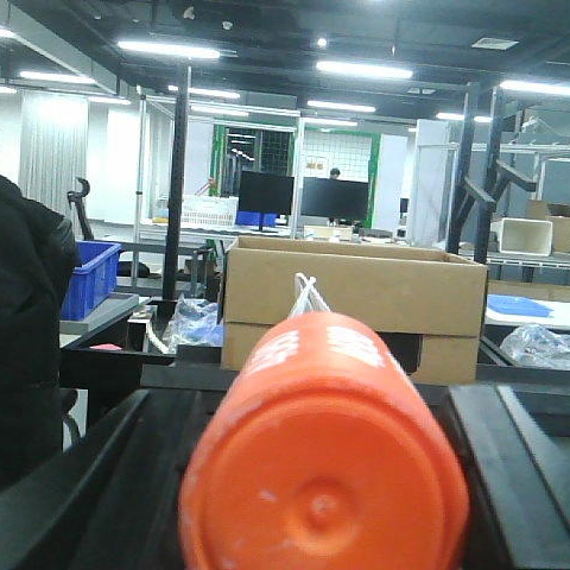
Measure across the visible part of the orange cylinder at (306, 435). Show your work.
True span ≈ 3.4 cm
Edge pixels: (202, 435), (444, 435)
Span in the image = 444 - 202 = 242 px
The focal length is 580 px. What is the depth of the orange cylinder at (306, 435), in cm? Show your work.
Distance = focal length * true span / span in the image = 580 * 3.4 / 242 = 8.1 cm
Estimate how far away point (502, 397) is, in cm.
9.8
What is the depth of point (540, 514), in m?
0.07
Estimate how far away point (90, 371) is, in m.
1.25
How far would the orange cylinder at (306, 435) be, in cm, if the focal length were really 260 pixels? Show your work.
Distance = focal length * true span / span in the image = 260 * 3.4 / 242 = 3.7 cm
